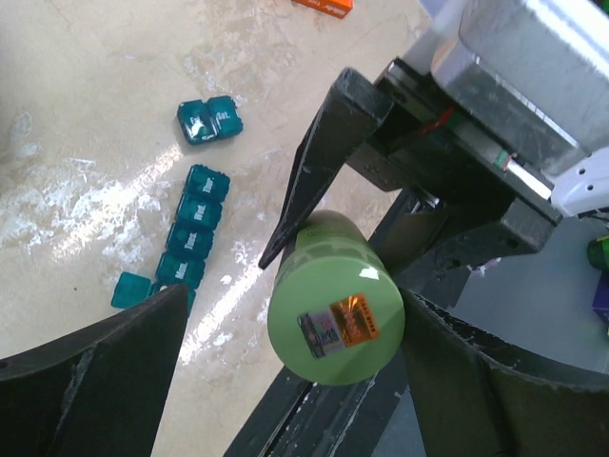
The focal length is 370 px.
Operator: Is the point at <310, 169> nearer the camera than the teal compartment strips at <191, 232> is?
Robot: yes
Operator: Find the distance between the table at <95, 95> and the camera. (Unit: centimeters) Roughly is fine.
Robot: about 34 centimeters
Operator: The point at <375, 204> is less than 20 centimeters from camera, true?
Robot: no
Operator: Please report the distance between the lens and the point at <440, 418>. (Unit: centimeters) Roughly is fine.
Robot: about 10 centimeters
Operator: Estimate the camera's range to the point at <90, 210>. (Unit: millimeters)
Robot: about 325 millimeters
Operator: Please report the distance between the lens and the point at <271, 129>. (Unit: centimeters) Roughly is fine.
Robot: about 42 centimeters
